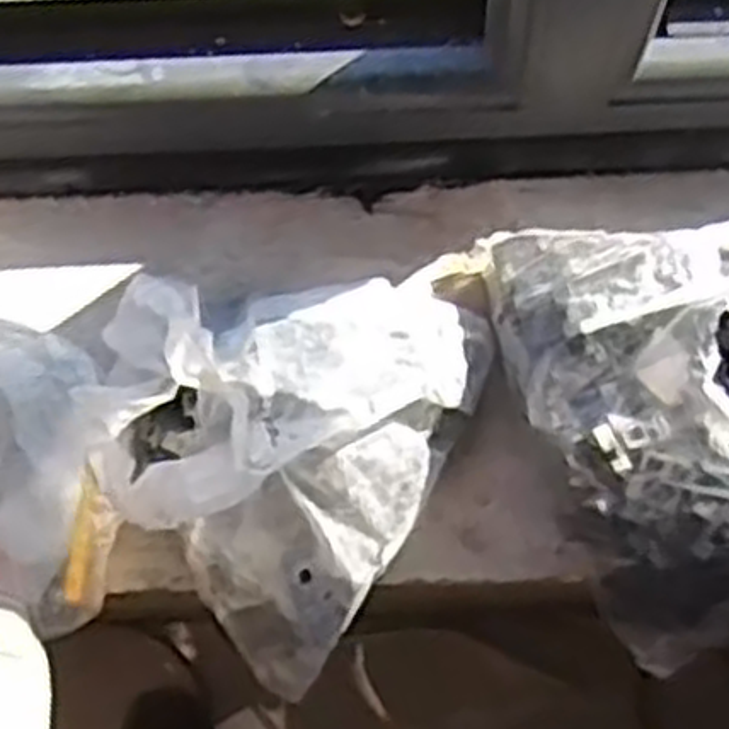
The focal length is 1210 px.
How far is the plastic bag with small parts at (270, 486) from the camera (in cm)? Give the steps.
Edge pixels: (295, 293), (295, 701)
Physical size ~ 17.6 cm
Size in the image = 701 - 293 = 408 px
Distance = focal length * physical size / size in the image = 1210 * 17.6 / 408 = 52.2 cm
